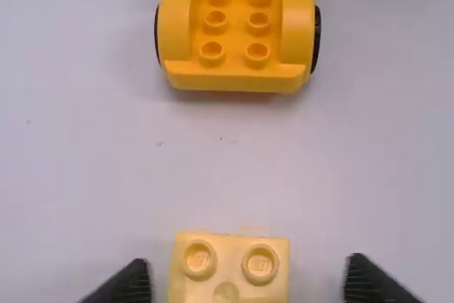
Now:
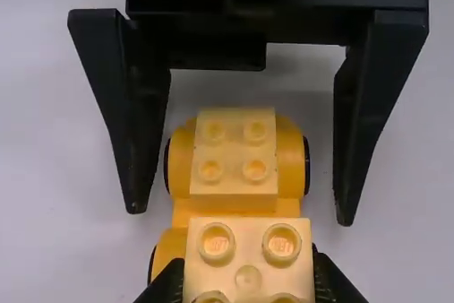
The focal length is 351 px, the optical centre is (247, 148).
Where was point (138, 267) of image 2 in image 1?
[144, 50]
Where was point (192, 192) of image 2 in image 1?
out of view
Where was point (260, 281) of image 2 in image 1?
moved
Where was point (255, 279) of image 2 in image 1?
moved
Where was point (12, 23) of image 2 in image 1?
out of view
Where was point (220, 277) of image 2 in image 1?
moved
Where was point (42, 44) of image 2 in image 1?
out of view
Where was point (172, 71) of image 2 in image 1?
out of view
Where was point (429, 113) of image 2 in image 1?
out of view
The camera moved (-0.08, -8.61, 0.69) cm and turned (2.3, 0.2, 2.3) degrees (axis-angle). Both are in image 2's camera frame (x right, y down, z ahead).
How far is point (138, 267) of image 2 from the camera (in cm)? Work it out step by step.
In image 1: (144, 50)
Lens distortion: small
Without the rotation = (144, 50) rotated by (-2.3, -0.2, -2.3) degrees = (140, 69)
Shift in y = 69 − 267 = -198 px
Pixels from centre = 69 − 148 = -79 px
Depth = (focal length × move down − pixels from centre × move ahead) ÷ shift = (351 × (-8.61) − (-79) × 0.69) ÷ (-198) = (-3022.11 − (-54.51)) ÷ (-198) = -2967.6 ÷ (-198) = 15.0 cm
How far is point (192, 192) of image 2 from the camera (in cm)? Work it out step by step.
In image 1: out of view, so can't triangulate
Depth by eye ≈ 12.5 cm
